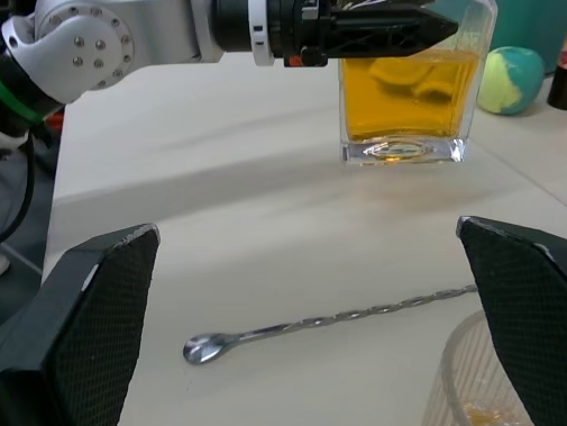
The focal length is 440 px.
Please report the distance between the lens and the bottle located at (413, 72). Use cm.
Approx. 31.0cm
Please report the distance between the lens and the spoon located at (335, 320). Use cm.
Approx. 26.7cm
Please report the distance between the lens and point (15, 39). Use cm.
Approx. 25.0cm
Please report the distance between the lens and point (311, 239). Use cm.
Approx. 32.5cm
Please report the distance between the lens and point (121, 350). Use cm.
Approx. 7.7cm
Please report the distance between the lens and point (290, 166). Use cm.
Approx. 40.0cm
